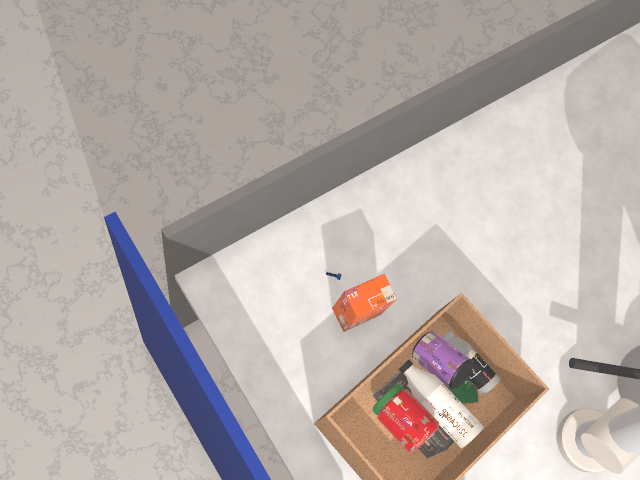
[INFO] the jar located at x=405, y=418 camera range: 160 centimeters
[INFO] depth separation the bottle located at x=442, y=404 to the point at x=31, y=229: 79 centimeters
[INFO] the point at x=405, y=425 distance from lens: 160 centimeters
